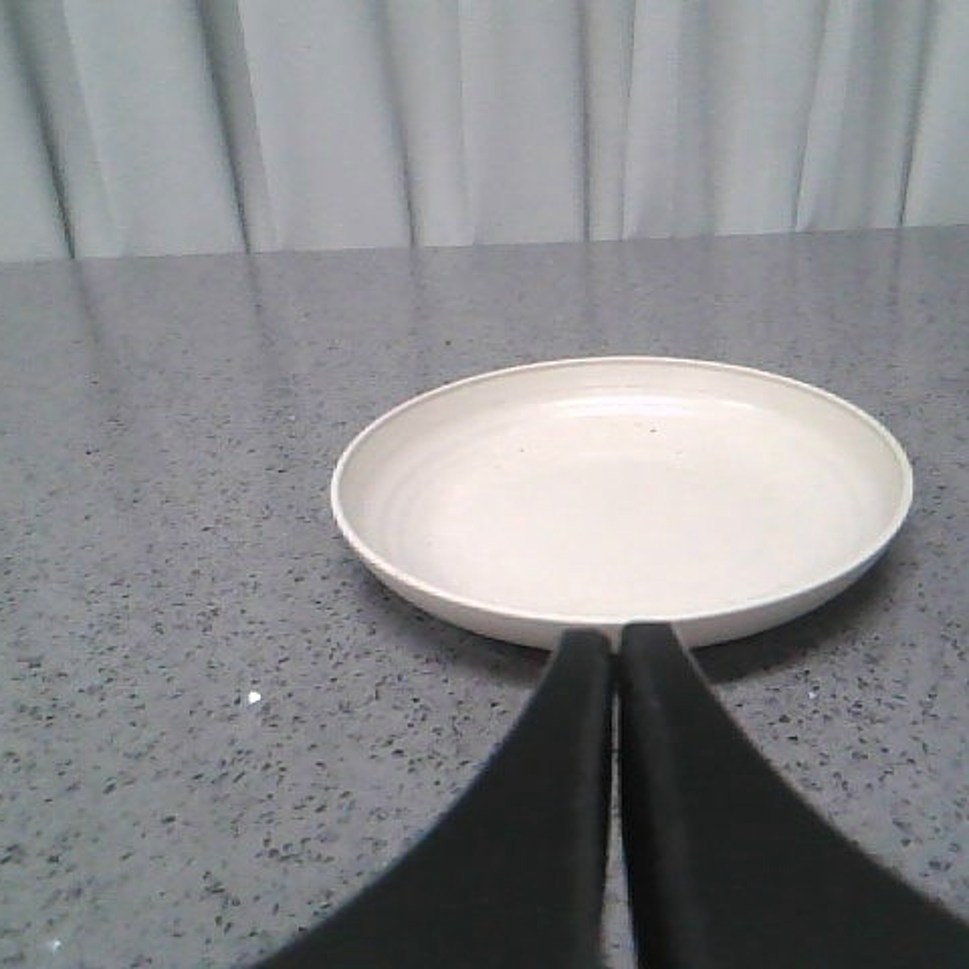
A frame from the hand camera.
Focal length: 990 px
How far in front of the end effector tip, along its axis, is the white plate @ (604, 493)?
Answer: Looks like 23.6 centimetres.
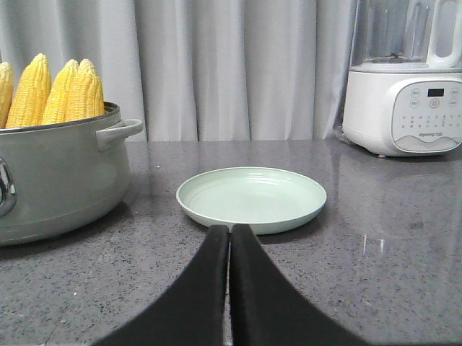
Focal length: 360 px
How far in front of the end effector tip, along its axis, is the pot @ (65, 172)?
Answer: Looks like 25.3 centimetres.
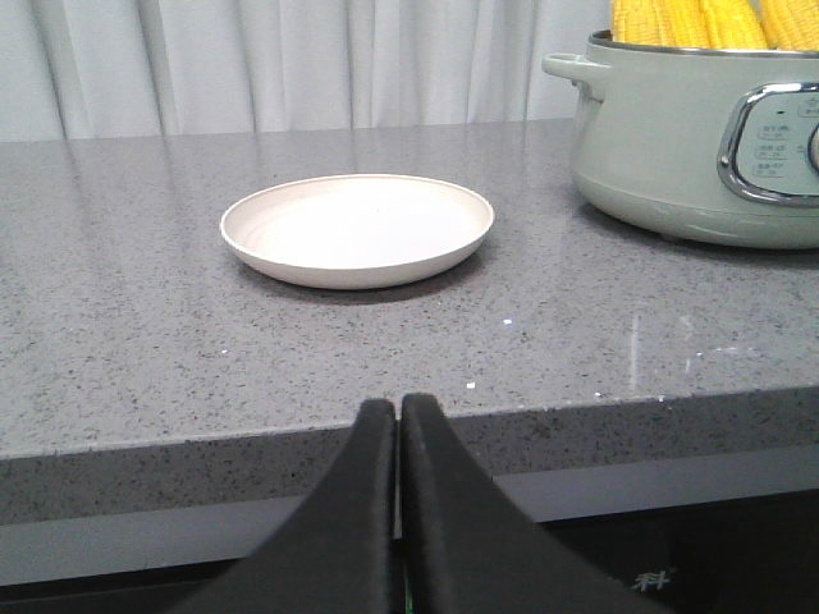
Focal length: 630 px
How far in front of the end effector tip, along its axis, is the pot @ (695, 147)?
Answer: Looks like 30.6 centimetres.
